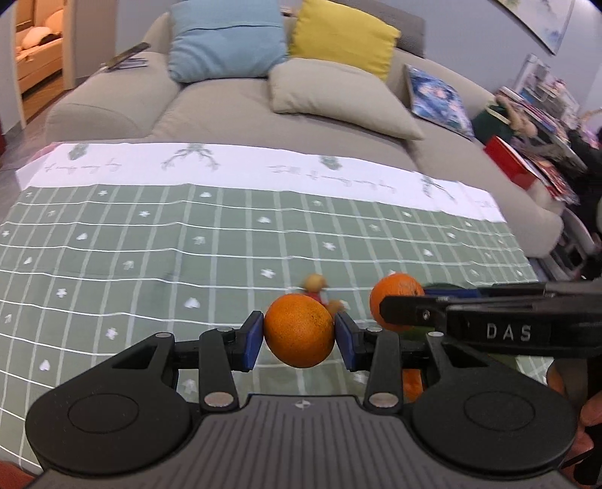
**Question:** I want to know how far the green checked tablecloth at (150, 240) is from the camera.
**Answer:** Roughly 34.8 cm

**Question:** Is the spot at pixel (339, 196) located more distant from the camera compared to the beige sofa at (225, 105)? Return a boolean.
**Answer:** False

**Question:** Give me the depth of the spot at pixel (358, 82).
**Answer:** Roughly 76.7 cm

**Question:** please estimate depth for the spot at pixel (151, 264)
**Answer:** Roughly 32.5 cm

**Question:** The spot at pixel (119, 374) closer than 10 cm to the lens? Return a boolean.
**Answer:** True

